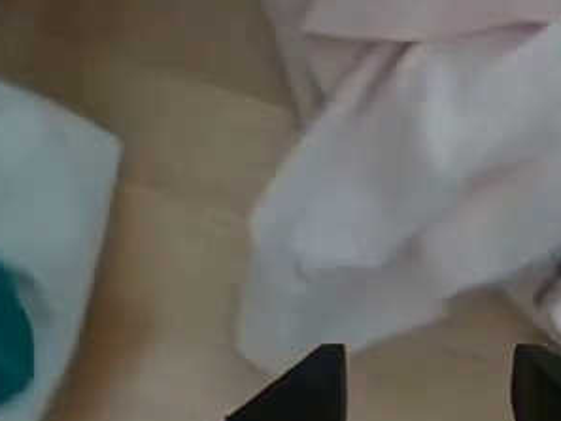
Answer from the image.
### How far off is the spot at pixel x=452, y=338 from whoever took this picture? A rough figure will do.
About 0.21 meters.

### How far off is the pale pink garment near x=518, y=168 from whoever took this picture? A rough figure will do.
About 0.17 meters.

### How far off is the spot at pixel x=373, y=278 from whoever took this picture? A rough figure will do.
About 0.20 meters.

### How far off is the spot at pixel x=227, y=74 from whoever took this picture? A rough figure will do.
About 0.24 meters.

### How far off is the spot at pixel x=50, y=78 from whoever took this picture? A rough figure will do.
About 0.24 meters.

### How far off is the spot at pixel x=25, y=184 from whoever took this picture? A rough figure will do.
About 0.20 meters.

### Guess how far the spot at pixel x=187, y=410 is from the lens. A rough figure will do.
0.22 meters from the camera.

